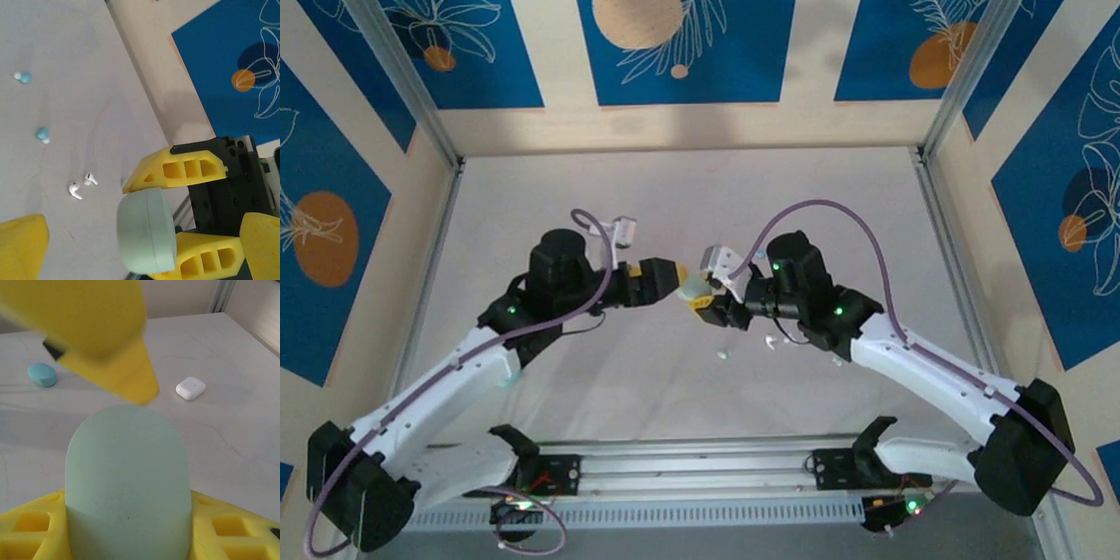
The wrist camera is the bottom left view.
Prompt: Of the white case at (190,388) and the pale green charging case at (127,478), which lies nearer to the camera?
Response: the pale green charging case

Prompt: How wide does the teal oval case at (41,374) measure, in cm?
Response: 6.1 centimetres

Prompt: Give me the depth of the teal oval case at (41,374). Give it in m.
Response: 0.440 metres

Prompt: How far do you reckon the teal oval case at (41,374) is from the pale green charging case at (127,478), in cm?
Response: 41.8 centimetres

